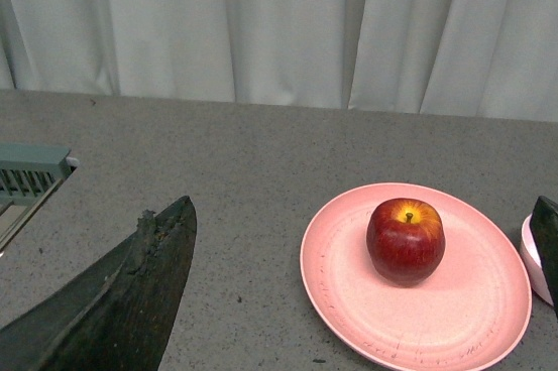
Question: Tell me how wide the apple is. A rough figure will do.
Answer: ~7 centimetres.

